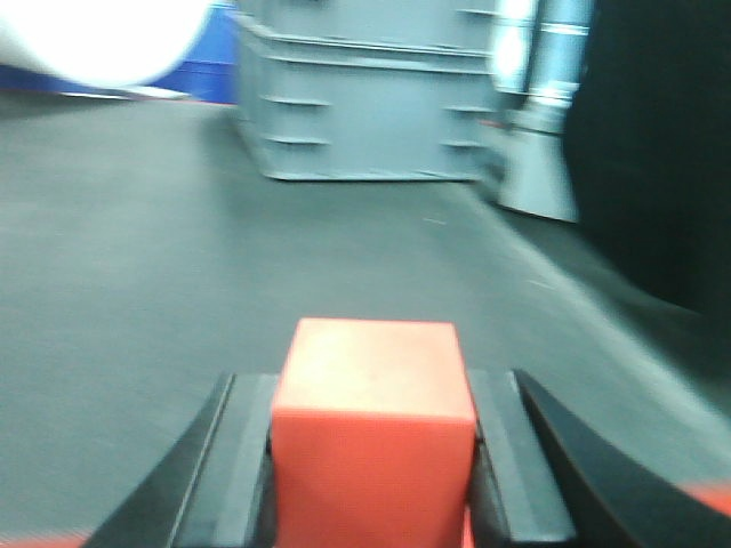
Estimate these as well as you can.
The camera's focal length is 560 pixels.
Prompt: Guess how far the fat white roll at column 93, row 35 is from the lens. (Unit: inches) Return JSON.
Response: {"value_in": 46.1}

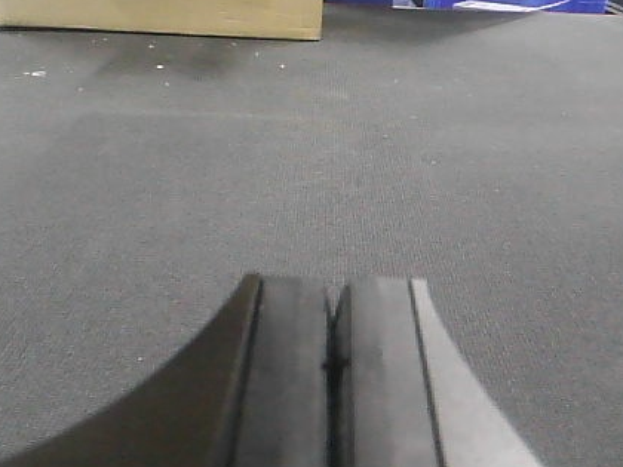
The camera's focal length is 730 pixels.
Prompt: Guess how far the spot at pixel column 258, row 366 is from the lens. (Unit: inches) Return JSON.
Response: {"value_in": 3.6}

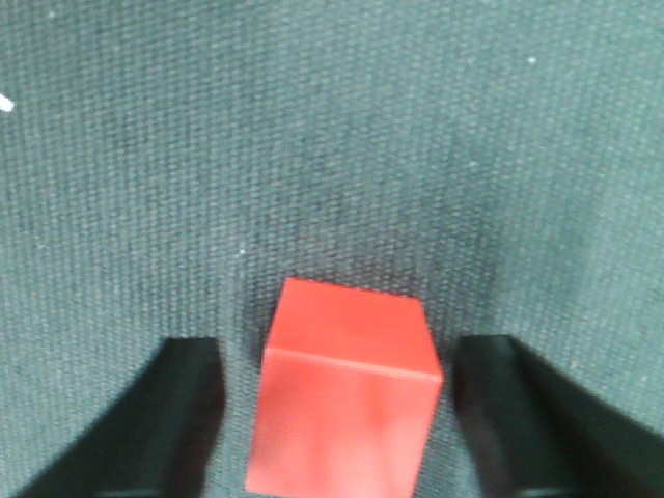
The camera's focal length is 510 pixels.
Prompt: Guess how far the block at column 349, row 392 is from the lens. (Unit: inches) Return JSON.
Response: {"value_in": 3.6}

